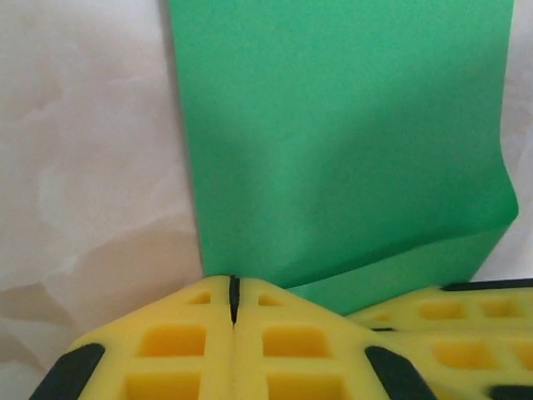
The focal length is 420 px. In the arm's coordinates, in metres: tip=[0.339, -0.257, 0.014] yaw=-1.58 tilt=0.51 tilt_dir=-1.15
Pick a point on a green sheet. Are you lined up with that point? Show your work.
Green sheet: at (340, 15)
Where the gripper would land: (230, 296)
Offset right in the picture ~ 0.024 m
Offset up in the picture ~ 0.062 m
Picture right, in the arm's axes = (cos(yaw), sin(yaw)) = (cos(-1.58), sin(-1.58)) = (-0.009, -1.000)
Picture up, in the arm's axes = (-sin(yaw), cos(yaw)) = (1.000, -0.009)
Move = offset right * picture right + offset up * picture up = 0.024 * (-0.009, -1.000) + 0.062 * (1.000, -0.009) = (0.062, -0.025) m
Goal = tip + move = (0.339, -0.257) + (0.062, -0.025) = (0.401, -0.282) m
Distance to move = sqrt(0.062**2 + (-0.025)**2) = 0.067 m
Lined up (within 0.02 m)? 0.067 >= 0.02, so no
